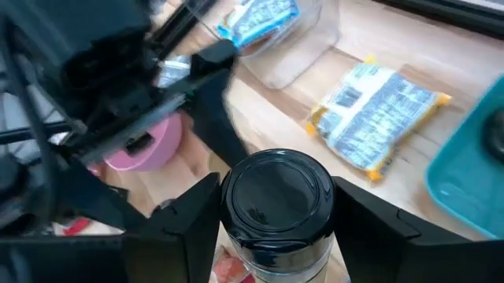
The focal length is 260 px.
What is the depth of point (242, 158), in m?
0.171
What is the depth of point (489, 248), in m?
0.040
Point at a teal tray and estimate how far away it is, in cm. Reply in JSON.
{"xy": [465, 176], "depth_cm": 26.7}
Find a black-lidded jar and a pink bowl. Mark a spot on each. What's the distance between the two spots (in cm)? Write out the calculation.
Black-lidded jar: pixel (277, 185), depth ≈ 9.5 cm
Pink bowl: pixel (150, 159), depth ≈ 39.8 cm
Difference in the image plane ≈ 16.9 cm
Depth difference = 39.8 − 9.5 = 30.3 cm
Total distance = √(difference in the image plane² + depth difference²) = √(16.9² + 30.3²) = 34.7 cm
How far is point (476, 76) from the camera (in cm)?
29.9
